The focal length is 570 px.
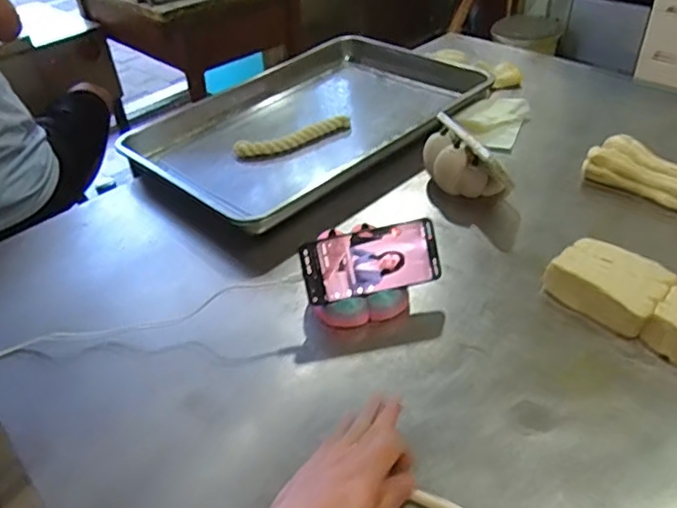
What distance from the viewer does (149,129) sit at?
1.060m

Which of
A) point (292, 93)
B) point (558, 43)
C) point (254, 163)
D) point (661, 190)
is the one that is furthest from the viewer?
point (558, 43)

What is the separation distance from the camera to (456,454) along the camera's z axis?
1.762 ft

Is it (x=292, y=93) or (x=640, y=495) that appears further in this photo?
(x=292, y=93)

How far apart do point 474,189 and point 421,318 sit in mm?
260

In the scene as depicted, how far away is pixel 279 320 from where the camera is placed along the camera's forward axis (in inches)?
28.46

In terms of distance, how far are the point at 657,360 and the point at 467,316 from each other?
0.199 m

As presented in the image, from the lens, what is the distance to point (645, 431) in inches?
21.65

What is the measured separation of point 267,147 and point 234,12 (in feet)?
1.760

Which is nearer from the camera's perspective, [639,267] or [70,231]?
[639,267]

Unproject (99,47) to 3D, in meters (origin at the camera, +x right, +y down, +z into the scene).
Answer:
(-0.746, -0.643, 1.741)

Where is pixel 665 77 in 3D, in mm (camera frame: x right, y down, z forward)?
(1112, -602, 1989)

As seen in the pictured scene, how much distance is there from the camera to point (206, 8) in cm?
129.4

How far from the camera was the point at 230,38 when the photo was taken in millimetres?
1378

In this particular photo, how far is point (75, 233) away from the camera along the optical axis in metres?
0.869

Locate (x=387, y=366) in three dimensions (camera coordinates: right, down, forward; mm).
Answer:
(53, 122, 624)

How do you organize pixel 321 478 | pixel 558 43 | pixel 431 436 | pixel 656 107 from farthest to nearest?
pixel 558 43, pixel 656 107, pixel 431 436, pixel 321 478

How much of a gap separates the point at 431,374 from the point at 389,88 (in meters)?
0.724

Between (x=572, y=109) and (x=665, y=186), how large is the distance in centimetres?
157.3

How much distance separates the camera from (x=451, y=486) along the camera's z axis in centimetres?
51.2

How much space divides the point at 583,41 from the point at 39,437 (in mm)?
2309

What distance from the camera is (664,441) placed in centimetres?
54.0

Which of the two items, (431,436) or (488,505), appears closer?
(488,505)
